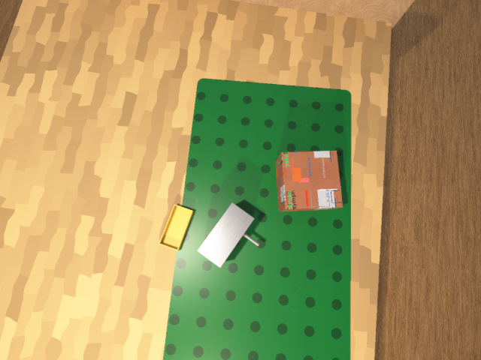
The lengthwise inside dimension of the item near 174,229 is 0.08 m.
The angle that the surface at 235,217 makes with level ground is 0 deg.
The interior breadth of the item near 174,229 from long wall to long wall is 0.04 m.
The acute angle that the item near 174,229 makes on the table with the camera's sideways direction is 71 deg.
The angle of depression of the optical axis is 80 deg.
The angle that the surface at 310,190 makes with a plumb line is 90 deg.
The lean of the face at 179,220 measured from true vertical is 90 deg.
